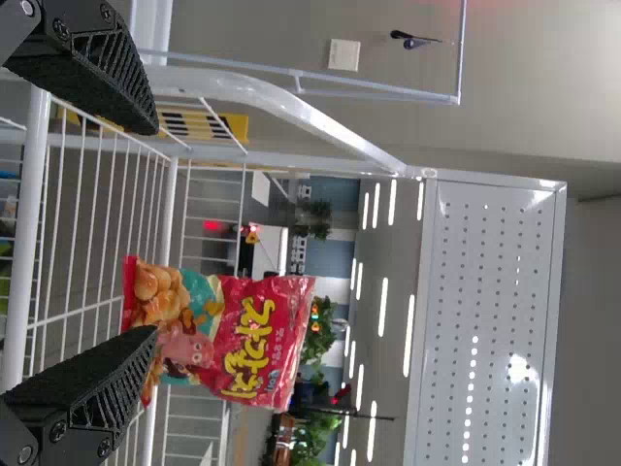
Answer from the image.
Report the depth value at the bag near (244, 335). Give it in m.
0.434 m.

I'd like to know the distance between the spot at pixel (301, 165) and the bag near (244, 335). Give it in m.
0.231 m.

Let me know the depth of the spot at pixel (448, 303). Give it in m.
0.505 m.

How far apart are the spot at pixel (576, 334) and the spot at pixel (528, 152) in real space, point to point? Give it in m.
1.348 m.

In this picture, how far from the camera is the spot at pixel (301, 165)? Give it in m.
0.515 m.

